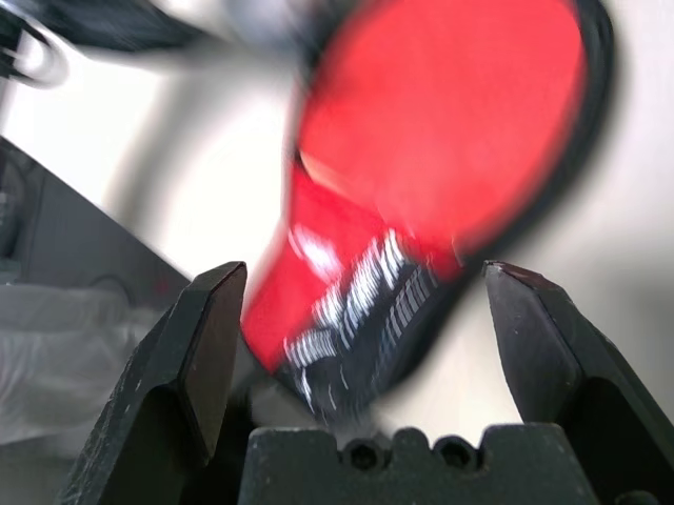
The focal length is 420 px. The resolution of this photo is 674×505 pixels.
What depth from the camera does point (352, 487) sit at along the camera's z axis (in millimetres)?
54

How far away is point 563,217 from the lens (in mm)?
202

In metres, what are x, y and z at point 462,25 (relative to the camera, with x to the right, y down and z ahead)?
(0.073, -0.125, 0.227)

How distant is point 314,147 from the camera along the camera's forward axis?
0.269 metres

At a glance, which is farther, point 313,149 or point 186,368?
point 313,149

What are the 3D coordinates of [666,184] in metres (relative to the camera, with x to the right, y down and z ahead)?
(0.148, -0.030, 0.181)

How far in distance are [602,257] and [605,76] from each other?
0.085m

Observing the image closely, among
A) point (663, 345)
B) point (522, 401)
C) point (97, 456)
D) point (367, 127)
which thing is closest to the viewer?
point (97, 456)

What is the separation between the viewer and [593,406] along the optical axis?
75mm

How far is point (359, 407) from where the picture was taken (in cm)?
23.1

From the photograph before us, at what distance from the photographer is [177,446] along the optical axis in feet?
0.260

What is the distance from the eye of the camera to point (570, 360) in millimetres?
78

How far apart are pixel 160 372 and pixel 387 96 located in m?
0.218

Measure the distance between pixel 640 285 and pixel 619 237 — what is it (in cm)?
2.3

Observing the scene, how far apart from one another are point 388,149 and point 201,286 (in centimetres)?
17.2

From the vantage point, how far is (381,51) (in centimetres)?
25.2

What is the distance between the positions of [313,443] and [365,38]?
257mm

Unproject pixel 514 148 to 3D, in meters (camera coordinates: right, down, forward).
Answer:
(0.092, -0.052, 0.208)

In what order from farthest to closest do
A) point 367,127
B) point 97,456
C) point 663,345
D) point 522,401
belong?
point 367,127 → point 663,345 → point 522,401 → point 97,456

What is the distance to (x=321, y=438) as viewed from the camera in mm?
61

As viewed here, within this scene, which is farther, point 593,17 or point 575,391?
point 593,17

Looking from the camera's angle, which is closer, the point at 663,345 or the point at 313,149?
the point at 663,345

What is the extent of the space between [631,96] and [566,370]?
0.175 m
